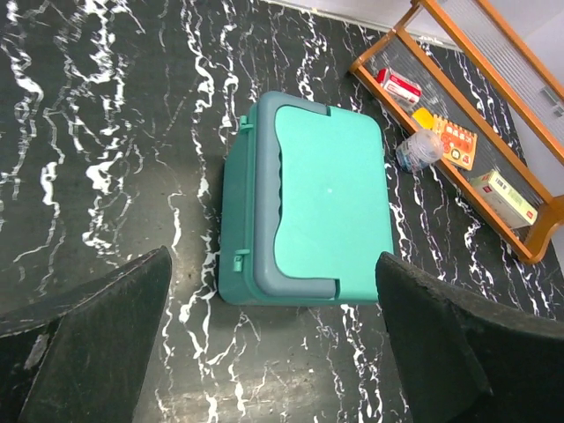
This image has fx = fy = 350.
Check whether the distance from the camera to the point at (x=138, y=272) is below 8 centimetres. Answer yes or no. No
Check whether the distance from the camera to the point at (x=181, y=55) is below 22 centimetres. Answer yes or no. No
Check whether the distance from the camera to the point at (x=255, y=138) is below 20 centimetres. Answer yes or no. No
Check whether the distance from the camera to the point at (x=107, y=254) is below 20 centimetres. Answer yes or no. No
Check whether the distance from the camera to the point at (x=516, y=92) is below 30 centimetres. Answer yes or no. No
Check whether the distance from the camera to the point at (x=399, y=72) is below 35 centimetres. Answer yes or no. No
